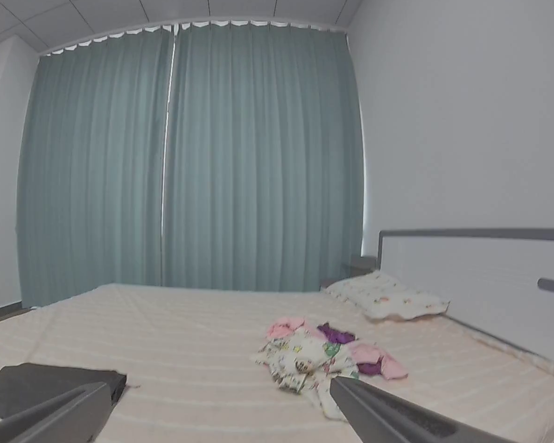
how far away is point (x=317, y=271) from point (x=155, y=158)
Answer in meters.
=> 1.66 m.
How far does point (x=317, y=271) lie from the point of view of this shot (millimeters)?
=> 2043 mm.
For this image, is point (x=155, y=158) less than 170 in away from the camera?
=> Yes.
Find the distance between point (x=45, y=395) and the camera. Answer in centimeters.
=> 25 cm.
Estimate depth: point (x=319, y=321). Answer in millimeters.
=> 1019 mm.
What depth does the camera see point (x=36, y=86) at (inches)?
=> 65 in.
